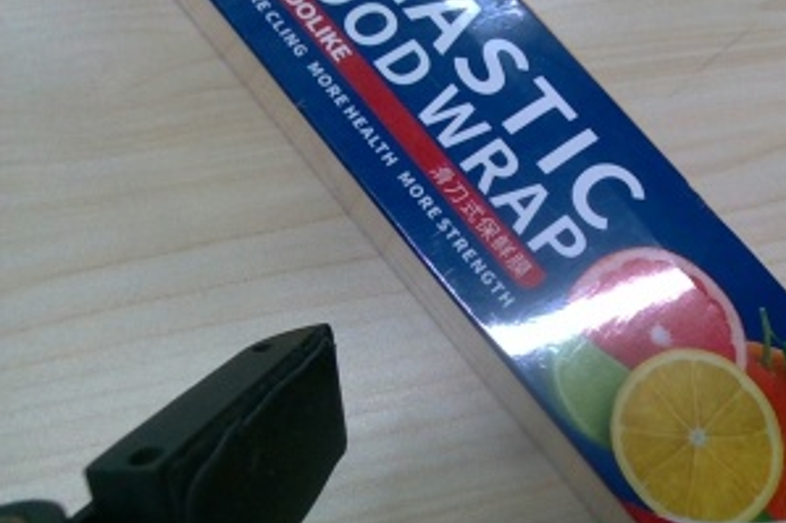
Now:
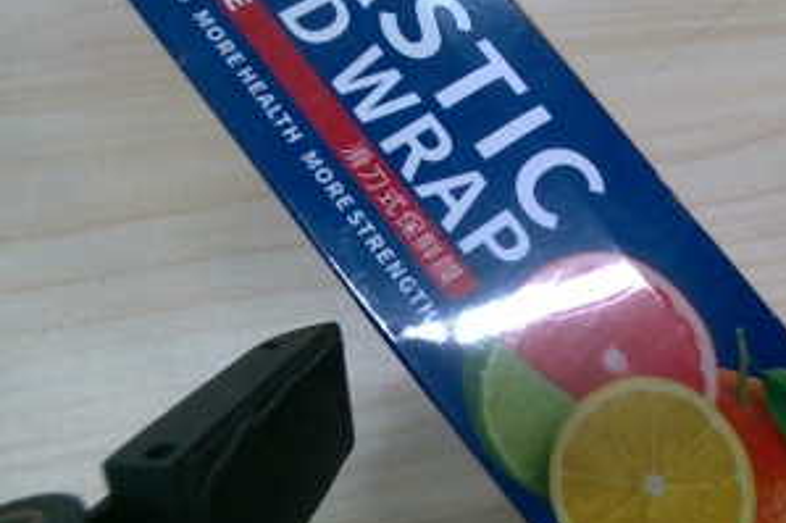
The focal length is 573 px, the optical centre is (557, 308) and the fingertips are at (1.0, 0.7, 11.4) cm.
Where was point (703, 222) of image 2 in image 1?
[727, 222]
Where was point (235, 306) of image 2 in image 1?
[315, 311]
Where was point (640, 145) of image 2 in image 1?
[672, 160]
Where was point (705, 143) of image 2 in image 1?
[721, 157]
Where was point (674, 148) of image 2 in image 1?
[693, 162]
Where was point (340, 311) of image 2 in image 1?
[406, 311]
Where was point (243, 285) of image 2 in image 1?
[321, 293]
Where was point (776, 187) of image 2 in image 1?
out of view
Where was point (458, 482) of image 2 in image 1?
[516, 460]
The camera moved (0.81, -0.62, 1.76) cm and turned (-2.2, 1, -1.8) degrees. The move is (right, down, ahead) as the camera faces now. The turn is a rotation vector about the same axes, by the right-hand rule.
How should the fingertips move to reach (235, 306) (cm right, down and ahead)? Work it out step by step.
Match in image 1: (315, 311)
Lens distortion: small
With the camera's turn undone = (315, 311) rotated by (2.2, -1, 1.8) degrees = (303, 281)
Shift in x = 303 - 235 = 68 px
Pixels from centre = 303 - 557 = -254 px
Depth = (focal length · move right - pixels from centre · move ahead) / shift = (573 · 0.81 - (-254) · 1.76) / 68 = (464.13 - (-447.04)) / 68 = 911.17 / 68 = 13.4 cm
Right of the camera = (x - centre x) · depth / focal length = (235 - 557) · 13.4 / 573 = -7.5 cm
Down from the camera = (y - centre y) · depth / focal length = (306 - 308) · 13.4 / 573 = 0.0 cm
Offset = (right, down, depth) - fingertips = (-7.5, 0.0, 13.4) - (1.0, 0.7, 11.4) = (-8.5, -0.7, 2.0) cm
Between the fingers? no
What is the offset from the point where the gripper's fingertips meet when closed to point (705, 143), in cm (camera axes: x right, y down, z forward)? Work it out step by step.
Match in image 1: (721, 157)
Lens distortion: small
With the camera's turn undone = (721, 157) rotated by (2.2, -1, 1.8) degrees = (717, 139)
Shift in x = 717 - 705 = 12 px
Pixels from centre = 717 - 557 = 160 px
Depth = (focal length · move right - pixels from centre · move ahead) / shift = (573 · 0.81 - 160 · 1.76) / 12 = (464.13 - 281.6) / 12 = 182.53 / 12 = 15.2 cm
Right of the camera = (x - centre x) · depth / focal length = (705 - 557) · 15.2 / 573 = 3.9 cm
Down from the camera = (y - centre y) · depth / focal length = (143 - 308) · 15.2 / 573 = -4.4 cm
Offset = (right, down, depth) - fingertips = (3.9, -4.4, 15.2) - (1.0, 0.7, 11.4) = (2.9, -5.1, 3.8) cm
Between the fingers? no
